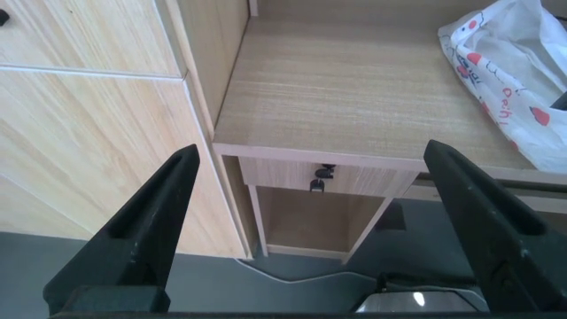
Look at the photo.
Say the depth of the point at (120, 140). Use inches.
17.0 in.

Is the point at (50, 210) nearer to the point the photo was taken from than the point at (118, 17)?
No.

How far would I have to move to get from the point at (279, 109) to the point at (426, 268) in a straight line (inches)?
34.4 in.

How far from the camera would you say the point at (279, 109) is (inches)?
17.5 in.

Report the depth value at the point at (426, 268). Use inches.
39.8 in.

